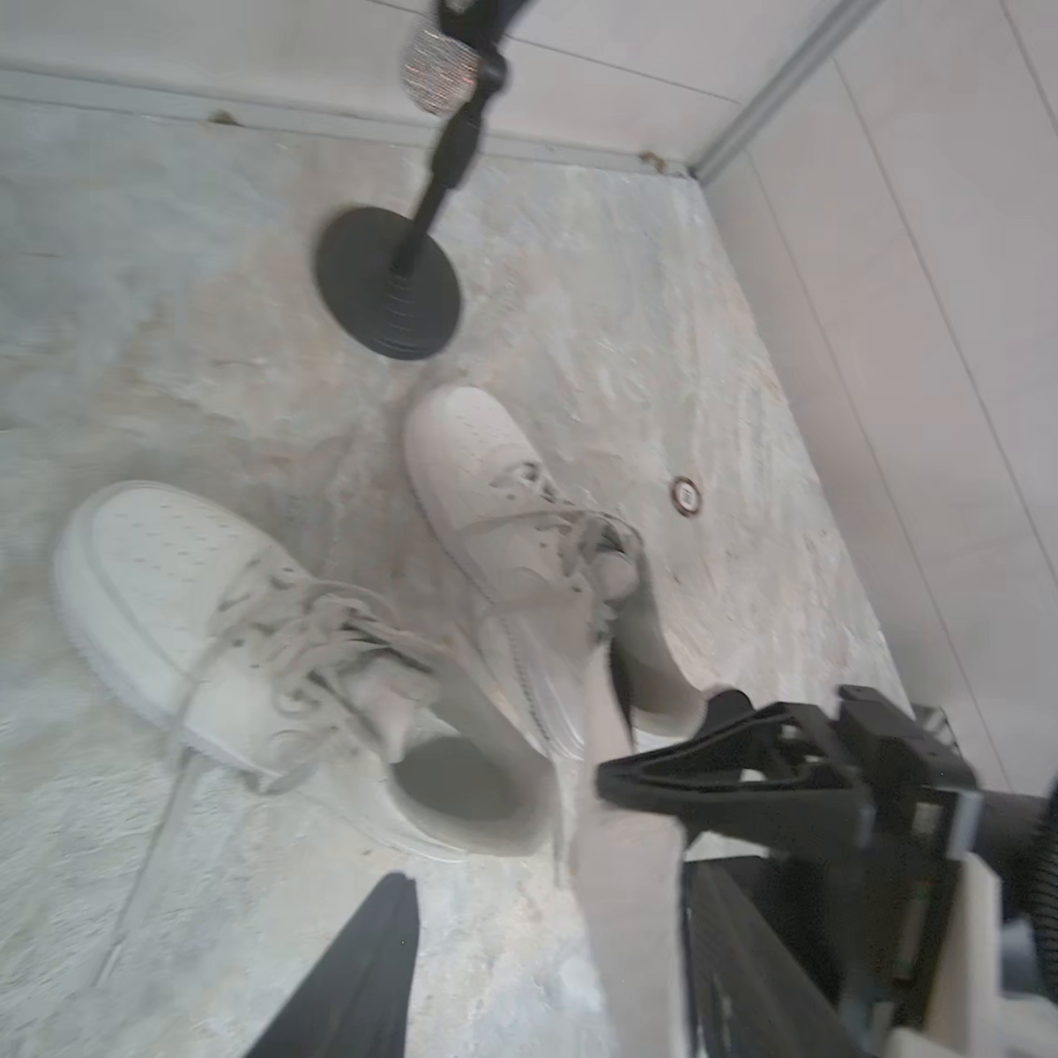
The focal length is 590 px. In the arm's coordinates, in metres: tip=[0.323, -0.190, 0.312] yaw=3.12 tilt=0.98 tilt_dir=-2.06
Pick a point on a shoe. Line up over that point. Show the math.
Shoe: at (214, 596)
Where the gripper would land: (262, 826)
Offset right in the picture ≈ -0.046 m
Offset up in the picture ≈ 0.098 m
Picture right, in the arm's axes = (cos(yaw), sin(yaw)) = (cos(3.12), sin(3.12)) = (-1.000, 0.022)
Picture up, in the arm's axes = (-sin(yaw), cos(yaw)) = (-0.022, -1.000)
Move = offset right * picture right + offset up * picture up = -0.046 * (-1.000, 0.022) + 0.098 * (-0.022, -1.000) = (0.044, -0.099) m
Goal = tip + move = (0.323, -0.190) + (0.044, -0.099) = (0.367, -0.289) m
Length of the move = sqrt(0.044^2 + (-0.099)^2) = 0.108 m
Lined up already (within 0.02 m)? 0.108 >= 0.02, so no
